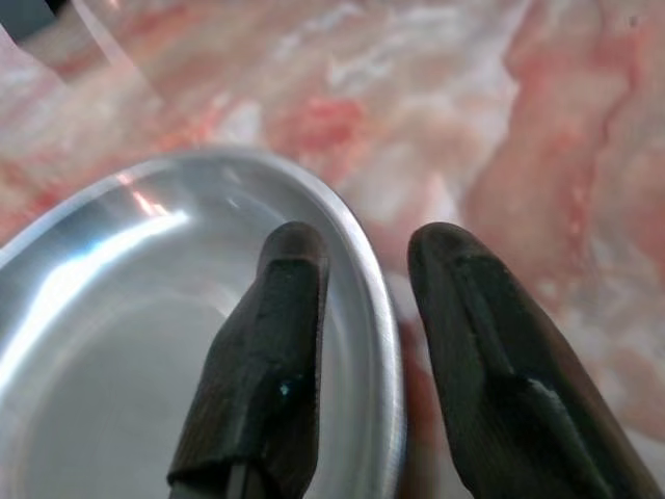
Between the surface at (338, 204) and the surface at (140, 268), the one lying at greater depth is the surface at (140, 268).
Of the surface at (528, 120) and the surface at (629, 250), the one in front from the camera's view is the surface at (629, 250).
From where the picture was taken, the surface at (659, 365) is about 10.1 cm away.
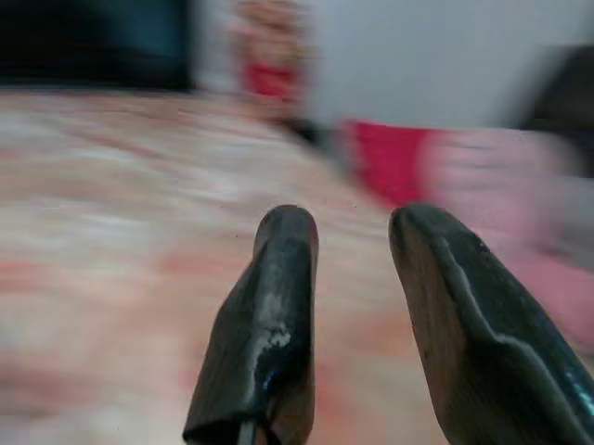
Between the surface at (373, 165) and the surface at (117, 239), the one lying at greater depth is the surface at (373, 165).
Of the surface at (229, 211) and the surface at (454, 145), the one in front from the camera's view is the surface at (229, 211).
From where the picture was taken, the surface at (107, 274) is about 26.6 cm away.
